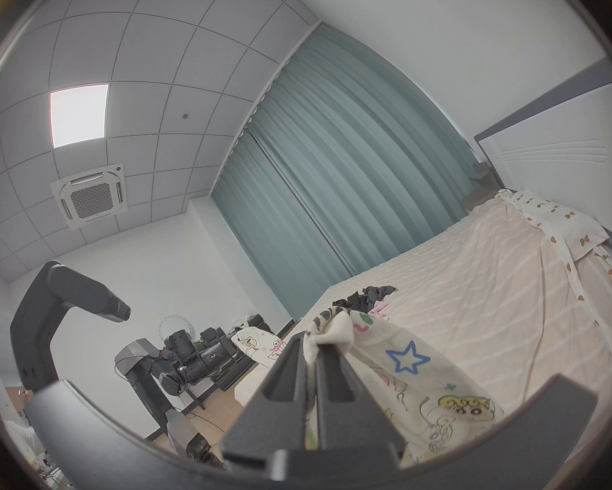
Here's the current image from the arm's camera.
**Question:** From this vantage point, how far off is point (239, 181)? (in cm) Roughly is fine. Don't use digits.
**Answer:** two hundred sixty-four centimetres

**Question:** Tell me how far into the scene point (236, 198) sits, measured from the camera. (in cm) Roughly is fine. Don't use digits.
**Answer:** two hundred eighty-one centimetres

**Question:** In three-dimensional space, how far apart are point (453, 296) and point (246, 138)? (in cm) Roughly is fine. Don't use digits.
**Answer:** two hundred eighty-five centimetres

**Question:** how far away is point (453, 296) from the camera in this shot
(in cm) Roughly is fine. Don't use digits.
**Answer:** fifty-nine centimetres

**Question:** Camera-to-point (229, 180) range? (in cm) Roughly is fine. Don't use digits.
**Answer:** two hundred seventy-eight centimetres

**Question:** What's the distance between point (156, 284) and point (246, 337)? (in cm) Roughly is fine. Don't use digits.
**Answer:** two hundred ninety-two centimetres

